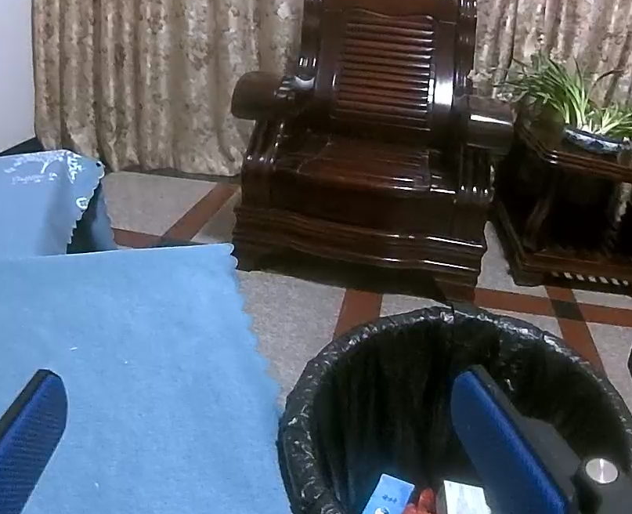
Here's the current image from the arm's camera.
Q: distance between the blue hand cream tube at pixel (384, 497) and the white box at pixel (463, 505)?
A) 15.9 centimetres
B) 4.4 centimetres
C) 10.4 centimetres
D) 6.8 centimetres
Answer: C
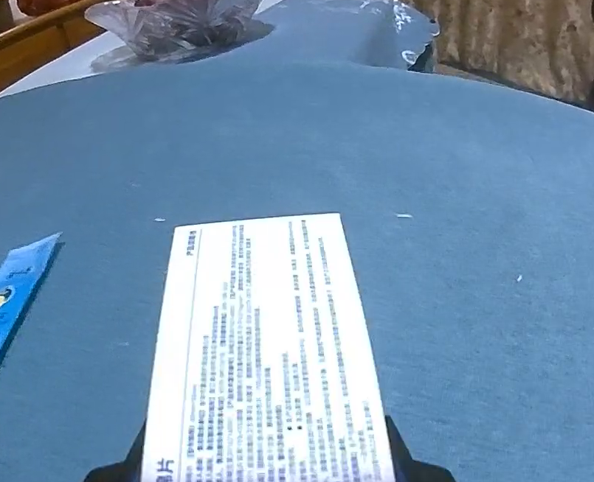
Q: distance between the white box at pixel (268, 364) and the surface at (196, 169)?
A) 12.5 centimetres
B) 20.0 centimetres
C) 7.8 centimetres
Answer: B
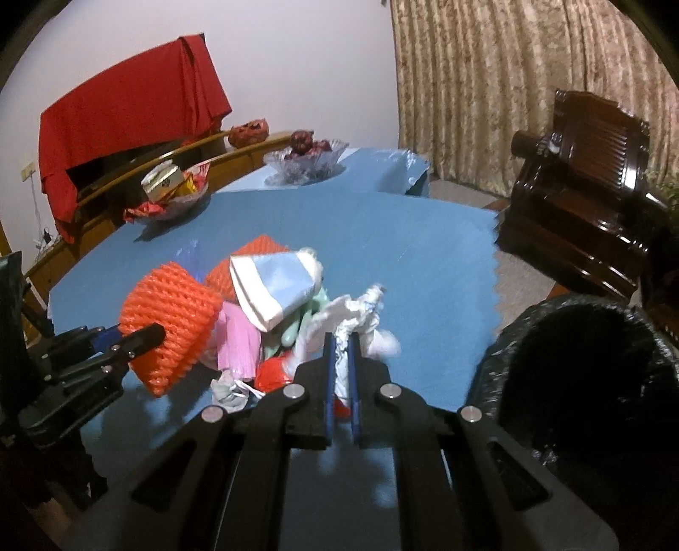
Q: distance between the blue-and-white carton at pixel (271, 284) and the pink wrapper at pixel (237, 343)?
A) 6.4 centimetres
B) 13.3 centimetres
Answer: A
